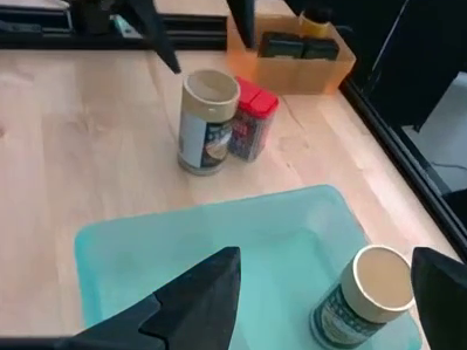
Input: Check: the red-capped jar at <258, 100> lies to the left of the end effector? True or false?
Output: True.
Input: The teal tray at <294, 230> closer than 30 inches to the fingertips? True or false?
Output: True.
Input: I want to know how far the red-capped jar at <258, 100> is from the camera.
Output: Approximately 17.3 inches.
